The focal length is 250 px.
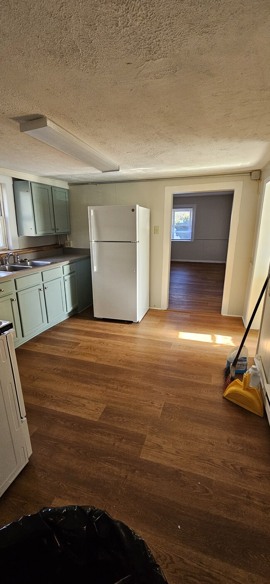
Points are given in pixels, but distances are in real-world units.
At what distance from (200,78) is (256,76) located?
0.86 ft

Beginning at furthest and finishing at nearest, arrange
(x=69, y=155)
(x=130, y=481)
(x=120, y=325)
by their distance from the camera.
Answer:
(x=120, y=325) > (x=69, y=155) > (x=130, y=481)

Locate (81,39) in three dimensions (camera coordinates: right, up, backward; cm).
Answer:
(-20, 93, -92)

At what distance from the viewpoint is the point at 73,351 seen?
2836 mm

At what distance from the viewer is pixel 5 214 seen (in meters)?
3.46

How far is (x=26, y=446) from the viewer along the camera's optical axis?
1486 millimetres

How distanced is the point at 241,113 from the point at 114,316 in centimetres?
278

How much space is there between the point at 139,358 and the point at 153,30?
245 cm

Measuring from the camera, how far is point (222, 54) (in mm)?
1015

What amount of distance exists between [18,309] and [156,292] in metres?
2.21

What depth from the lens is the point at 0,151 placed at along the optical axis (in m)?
2.41

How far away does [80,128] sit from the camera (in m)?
1.82

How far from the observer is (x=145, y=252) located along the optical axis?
3.78 m

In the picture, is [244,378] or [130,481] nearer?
[130,481]

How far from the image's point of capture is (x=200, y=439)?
168cm

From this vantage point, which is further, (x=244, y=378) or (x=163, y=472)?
(x=244, y=378)

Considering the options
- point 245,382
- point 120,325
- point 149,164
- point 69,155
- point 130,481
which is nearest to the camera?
point 130,481

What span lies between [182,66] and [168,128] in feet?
2.52

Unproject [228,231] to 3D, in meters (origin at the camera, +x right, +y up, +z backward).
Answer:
(2.99, 1.94, -7.98)

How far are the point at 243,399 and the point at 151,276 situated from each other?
2.56 metres

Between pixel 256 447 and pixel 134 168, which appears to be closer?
pixel 256 447

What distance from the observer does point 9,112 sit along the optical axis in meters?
1.55

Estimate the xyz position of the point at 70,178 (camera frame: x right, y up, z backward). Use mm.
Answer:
(-1021, 1799, -3936)
